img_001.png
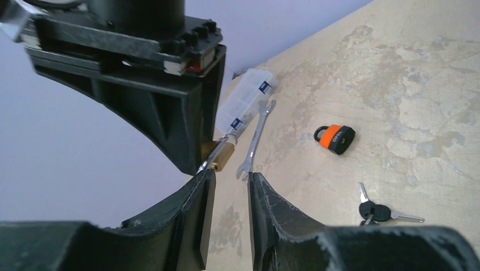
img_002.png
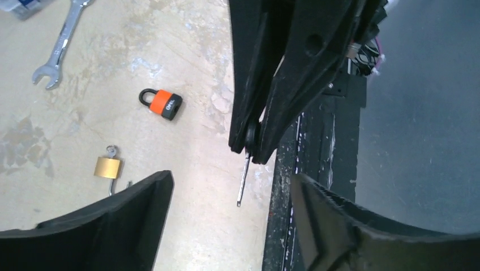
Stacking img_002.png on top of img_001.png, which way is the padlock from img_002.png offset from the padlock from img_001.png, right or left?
left
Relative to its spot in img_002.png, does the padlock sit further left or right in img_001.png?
right
